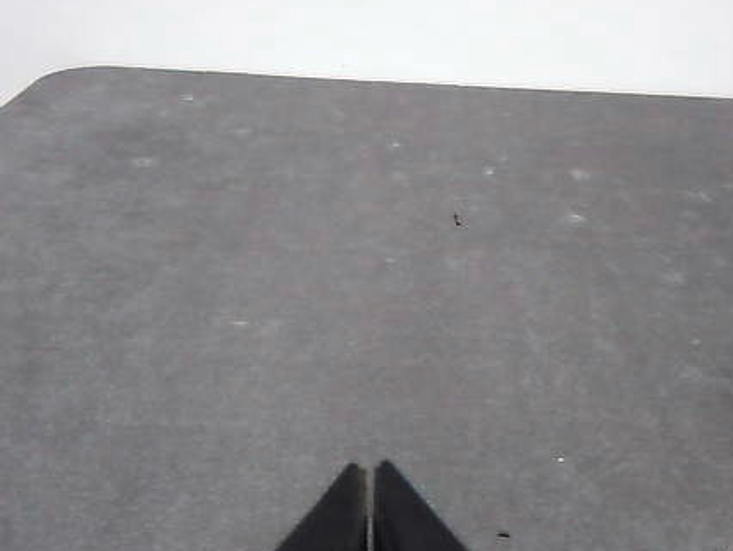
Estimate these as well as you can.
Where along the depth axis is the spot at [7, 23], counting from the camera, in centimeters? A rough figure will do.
69 centimeters

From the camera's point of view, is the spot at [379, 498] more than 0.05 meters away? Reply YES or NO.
YES

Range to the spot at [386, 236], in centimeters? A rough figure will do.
46 centimeters

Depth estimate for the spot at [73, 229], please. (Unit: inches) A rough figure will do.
18 inches

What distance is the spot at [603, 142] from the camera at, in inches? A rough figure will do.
24 inches

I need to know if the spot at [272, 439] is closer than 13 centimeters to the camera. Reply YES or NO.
NO

